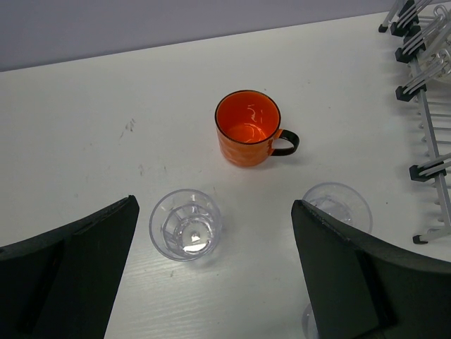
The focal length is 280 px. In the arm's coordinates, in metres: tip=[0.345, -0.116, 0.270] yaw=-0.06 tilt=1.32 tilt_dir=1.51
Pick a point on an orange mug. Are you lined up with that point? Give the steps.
Orange mug: at (246, 114)
Spot straight below the gripper: (222, 262)
Error right in the image ~ 0.036 m
Error up in the image ~ 0.213 m
Image right, in the arm's axes = (cos(yaw), sin(yaw)) = (cos(-0.06), sin(-0.06)) = (0.998, -0.060)
Image up, in the arm's axes = (-sin(yaw), cos(yaw)) = (0.060, 0.998)
Move = error right * image right + error up * image up = 0.036 * (0.998, -0.060) + 0.213 * (0.060, 0.998) = (0.049, 0.210) m
New position = tip + move = (0.345, -0.116) + (0.049, 0.210) = (0.394, 0.094) m
Distance to move = sqrt(0.049**2 + 0.210**2) = 0.216 m
Lined up (within 0.02 m)? 0.216 >= 0.02, so no
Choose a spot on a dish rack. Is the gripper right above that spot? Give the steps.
Dish rack: at (425, 49)
Spot straight below the gripper: (222, 262)
Error right in the image ~ 0.301 m
Error up in the image ~ 0.291 m
Image right, in the arm's axes = (cos(yaw), sin(yaw)) = (cos(-0.06), sin(-0.06)) = (0.998, -0.060)
Image up, in the arm's axes = (-sin(yaw), cos(yaw)) = (0.060, 0.998)
Move = error right * image right + error up * image up = 0.301 * (0.998, -0.060) + 0.291 * (0.060, 0.998) = (0.318, 0.272) m
New position = tip + move = (0.345, -0.116) + (0.318, 0.272) = (0.663, 0.156) m
Distance to move = sqrt(0.318**2 + 0.272**2) = 0.418 m
Lined up (within 0.02 m)? 0.418 >= 0.02, so no
